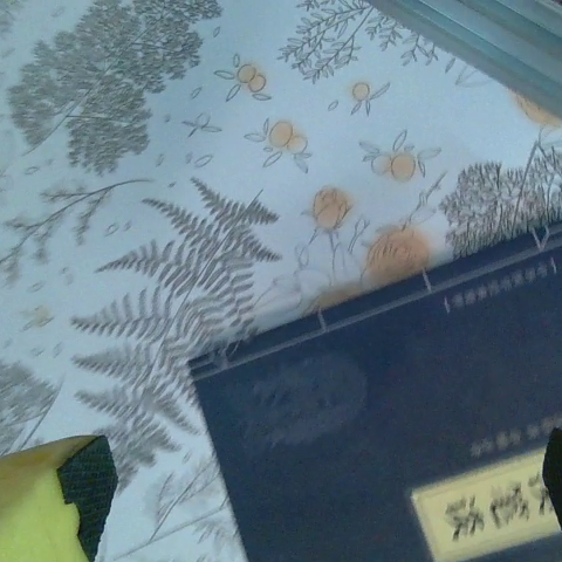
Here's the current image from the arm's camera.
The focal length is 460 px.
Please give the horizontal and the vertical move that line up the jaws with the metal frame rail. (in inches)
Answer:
I'd say 4 inches right and 3 inches up.
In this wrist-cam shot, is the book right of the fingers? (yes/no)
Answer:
Yes
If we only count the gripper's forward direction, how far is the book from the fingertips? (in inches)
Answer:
About 3 inches, forward only.
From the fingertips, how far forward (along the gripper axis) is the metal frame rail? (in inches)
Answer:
6 inches or so.
